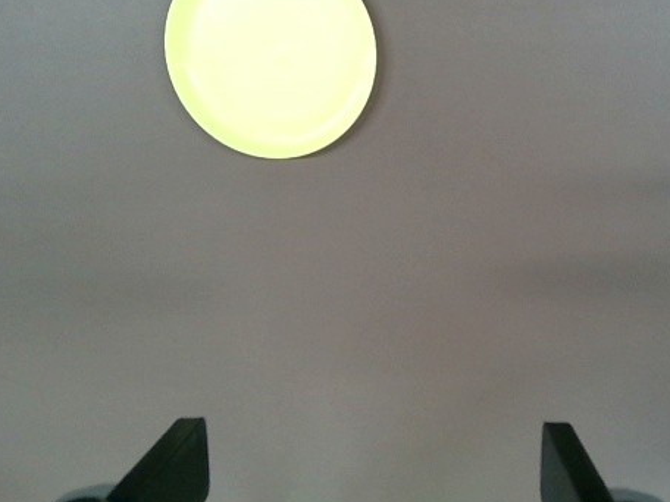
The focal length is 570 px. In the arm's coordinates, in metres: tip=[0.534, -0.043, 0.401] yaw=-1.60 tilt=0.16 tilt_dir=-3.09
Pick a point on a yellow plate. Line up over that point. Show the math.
Yellow plate: at (269, 28)
Going straight down, the gripper lands at: (396, 179)
Gap right in the image ≈ -0.109 m
Gap up in the image ≈ 0.140 m
Image right, in the arm's axes = (cos(yaw), sin(yaw)) = (cos(-1.60), sin(-1.60)) = (-0.029, -1.000)
Image up, in the arm's axes = (-sin(yaw), cos(yaw)) = (1.000, -0.029)
Move = gap right · image right + gap up · image up = -0.109 · (-0.029, -1.000) + 0.140 · (1.000, -0.029) = (0.143, 0.105) m
New position = tip + move = (0.534, -0.043) + (0.143, 0.105) = (0.677, 0.062) m
Distance to move = √(0.143² + 0.105²) = 0.177 m
Lined up to begin with (within 0.02 m)? 0.177 ≥ 0.02, so no
